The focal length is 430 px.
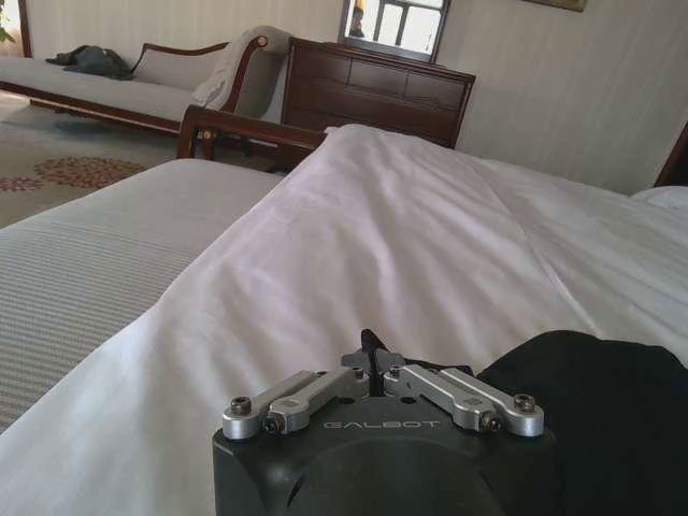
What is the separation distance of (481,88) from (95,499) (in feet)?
10.710

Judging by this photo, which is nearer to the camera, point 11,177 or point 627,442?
point 627,442

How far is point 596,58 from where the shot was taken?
2807mm

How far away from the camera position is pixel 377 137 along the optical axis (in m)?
1.194

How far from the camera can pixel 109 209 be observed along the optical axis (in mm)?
860

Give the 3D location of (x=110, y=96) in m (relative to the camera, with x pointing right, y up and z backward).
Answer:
(-1.433, 1.020, -2.555)

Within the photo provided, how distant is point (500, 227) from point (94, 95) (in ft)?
9.132

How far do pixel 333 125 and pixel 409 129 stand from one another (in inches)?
18.97

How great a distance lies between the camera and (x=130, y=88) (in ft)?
8.494

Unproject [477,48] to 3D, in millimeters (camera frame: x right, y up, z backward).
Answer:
(900, 1465, -2867)

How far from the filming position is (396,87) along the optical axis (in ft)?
8.514

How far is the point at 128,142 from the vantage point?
2874 millimetres

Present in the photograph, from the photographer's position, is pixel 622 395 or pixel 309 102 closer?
pixel 622 395

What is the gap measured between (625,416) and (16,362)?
22.75 inches

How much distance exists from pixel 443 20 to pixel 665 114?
166.3 centimetres

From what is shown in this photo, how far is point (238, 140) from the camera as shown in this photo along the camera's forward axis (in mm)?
3226

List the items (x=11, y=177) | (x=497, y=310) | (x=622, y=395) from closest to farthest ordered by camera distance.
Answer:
(x=622, y=395)
(x=497, y=310)
(x=11, y=177)

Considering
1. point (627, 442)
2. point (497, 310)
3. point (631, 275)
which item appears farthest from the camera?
point (631, 275)

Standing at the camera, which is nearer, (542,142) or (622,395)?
(622,395)

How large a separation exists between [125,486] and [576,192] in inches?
44.35

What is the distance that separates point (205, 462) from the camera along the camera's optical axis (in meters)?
0.197

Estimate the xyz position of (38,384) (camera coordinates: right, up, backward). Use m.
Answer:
(-0.324, -0.127, -0.442)

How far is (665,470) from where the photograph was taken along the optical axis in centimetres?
24.8
